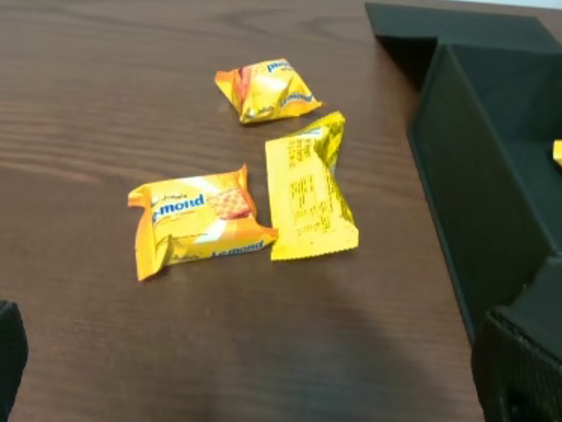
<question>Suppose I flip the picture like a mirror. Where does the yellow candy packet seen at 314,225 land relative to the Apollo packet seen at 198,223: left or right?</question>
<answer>Left</answer>
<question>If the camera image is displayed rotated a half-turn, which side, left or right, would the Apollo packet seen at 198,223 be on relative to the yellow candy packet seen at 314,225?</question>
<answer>Right</answer>
